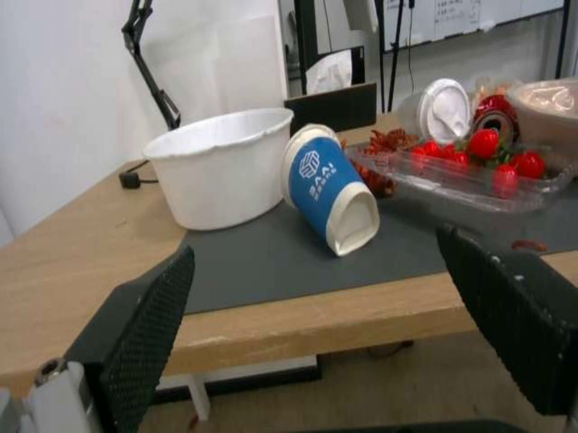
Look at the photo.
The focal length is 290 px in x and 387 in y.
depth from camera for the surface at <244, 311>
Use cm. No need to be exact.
From the viewpoint of this photo, the surface at <244, 311> is 26 centimetres away.
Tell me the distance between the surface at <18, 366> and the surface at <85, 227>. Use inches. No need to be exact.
Measured in 3D, the distance from the surface at <18, 366> to the surface at <85, 227> is 11 inches.
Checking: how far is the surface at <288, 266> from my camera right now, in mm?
Along the camera's viewing axis, the surface at <288, 266> is 299 millimetres out.
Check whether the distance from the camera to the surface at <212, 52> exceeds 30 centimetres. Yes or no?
Yes
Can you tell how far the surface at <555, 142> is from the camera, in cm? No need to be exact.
The distance between the lens and the surface at <555, 142> is 34 centimetres.
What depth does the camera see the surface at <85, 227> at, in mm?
Measured from the camera, the surface at <85, 227> is 497 millimetres away.
